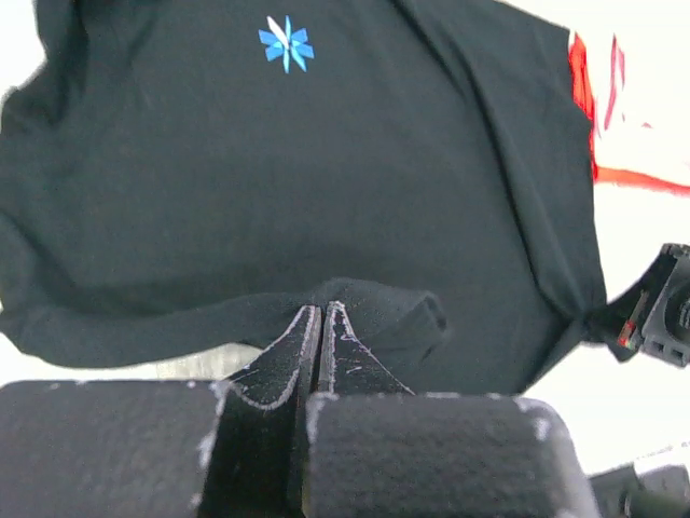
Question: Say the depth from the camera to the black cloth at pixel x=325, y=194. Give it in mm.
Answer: 401 millimeters

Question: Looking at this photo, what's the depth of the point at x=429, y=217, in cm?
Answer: 44.1 centimeters

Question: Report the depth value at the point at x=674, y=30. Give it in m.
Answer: 0.520 meters

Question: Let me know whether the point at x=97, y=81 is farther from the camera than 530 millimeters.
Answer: no

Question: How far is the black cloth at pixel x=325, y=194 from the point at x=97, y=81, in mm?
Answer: 208 millimeters

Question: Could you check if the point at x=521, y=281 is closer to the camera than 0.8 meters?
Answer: yes

